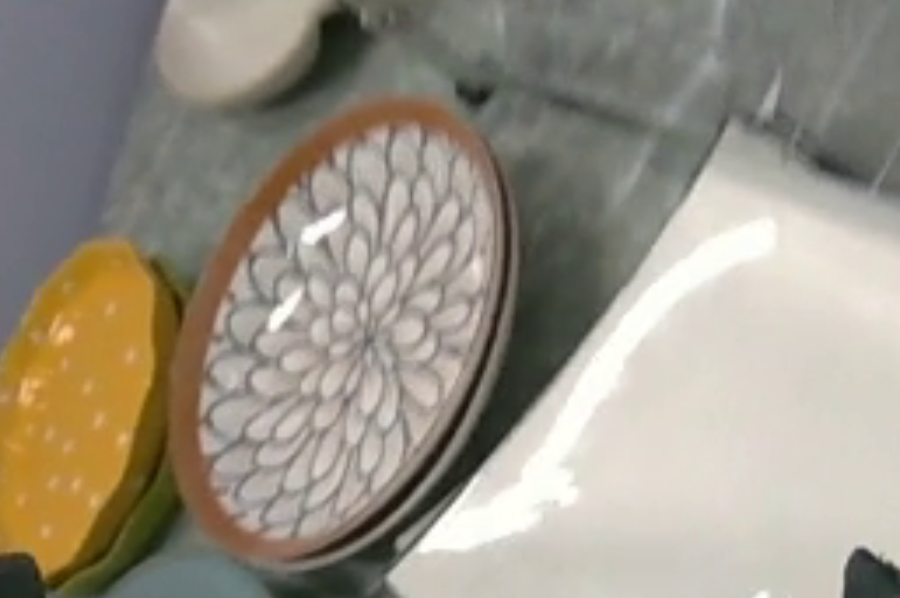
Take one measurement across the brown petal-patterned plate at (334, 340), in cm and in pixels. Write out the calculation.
True size ≈ 20.2 cm
Edge pixels: (253, 556), (426, 102)
Size in the image = √((426 - 253)² + (556 - 102)²) = 486 px
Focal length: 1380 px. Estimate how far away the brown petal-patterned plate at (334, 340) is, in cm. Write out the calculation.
Distance = focal length × true size / size in the image = 1380 × 20.2 / 486 = 57.4 cm
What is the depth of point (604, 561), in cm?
47.1
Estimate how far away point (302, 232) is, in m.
0.637
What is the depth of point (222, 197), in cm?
76.6
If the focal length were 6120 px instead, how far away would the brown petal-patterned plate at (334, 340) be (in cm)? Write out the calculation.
Distance = focal length × true size / size in the image = 6120 × 20.2 / 486 = 254.4 cm
